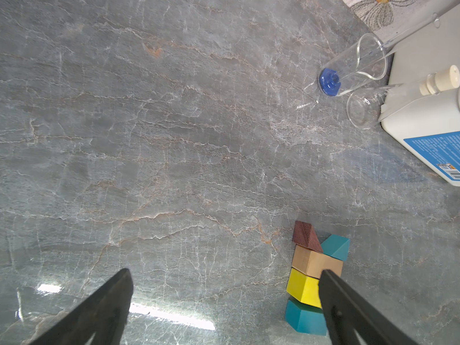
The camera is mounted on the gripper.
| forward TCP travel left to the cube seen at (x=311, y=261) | 10.6 centimetres |
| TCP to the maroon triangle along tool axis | 12.4 centimetres |
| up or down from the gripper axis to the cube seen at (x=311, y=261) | Down |
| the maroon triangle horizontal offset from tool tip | Right by 10.7 centimetres |
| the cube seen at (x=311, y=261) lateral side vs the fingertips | Right |
